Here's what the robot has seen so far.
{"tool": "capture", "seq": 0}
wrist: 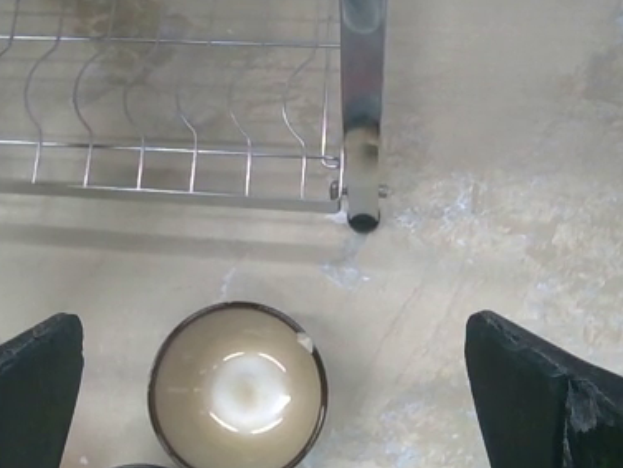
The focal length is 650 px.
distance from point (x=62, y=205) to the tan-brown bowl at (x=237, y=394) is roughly 20 cm
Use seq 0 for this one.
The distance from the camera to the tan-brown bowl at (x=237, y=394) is 44 cm.
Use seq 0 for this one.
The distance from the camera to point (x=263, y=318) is 41 cm.
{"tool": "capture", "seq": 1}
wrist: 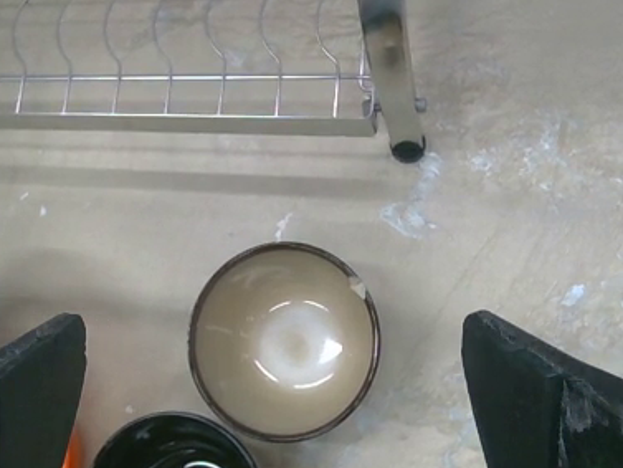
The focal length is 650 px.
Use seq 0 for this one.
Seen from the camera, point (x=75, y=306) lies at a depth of 47 cm.
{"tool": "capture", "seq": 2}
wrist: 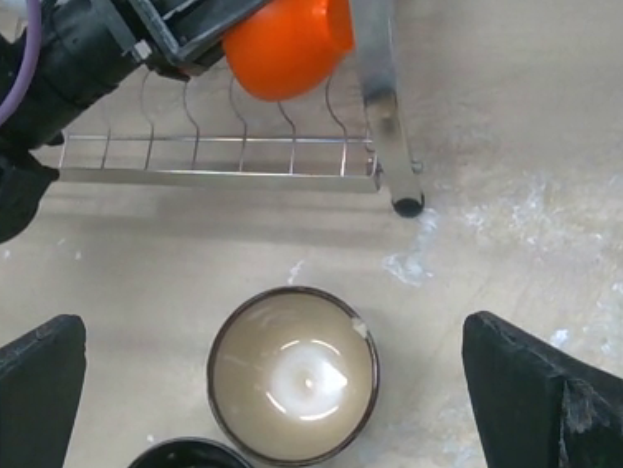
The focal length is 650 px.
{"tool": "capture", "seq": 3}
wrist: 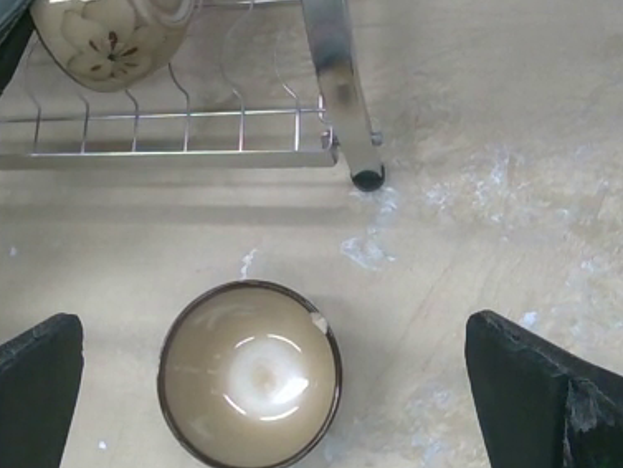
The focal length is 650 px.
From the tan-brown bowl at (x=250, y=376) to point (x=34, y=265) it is 19 cm.
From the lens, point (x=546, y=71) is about 45 cm away.
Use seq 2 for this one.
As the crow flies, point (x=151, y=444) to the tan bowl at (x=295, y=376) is 12 cm.
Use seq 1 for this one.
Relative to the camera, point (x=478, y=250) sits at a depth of 41 cm.
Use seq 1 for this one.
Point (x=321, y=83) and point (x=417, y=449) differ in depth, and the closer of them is point (x=417, y=449).
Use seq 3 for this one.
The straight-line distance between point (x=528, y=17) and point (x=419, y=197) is 15 cm.
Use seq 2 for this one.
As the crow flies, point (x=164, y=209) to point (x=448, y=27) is 27 cm.
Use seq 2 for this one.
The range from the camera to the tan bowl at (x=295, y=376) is 45 cm.
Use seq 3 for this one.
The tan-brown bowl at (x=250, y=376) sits 42 cm from the camera.
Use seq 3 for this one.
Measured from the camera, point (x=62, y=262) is 48 cm away.
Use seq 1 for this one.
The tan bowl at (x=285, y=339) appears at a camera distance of 41 cm.
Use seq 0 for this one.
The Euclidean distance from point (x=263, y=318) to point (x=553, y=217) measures 22 cm.
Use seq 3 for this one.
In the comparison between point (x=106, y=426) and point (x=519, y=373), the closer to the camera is point (x=519, y=373).
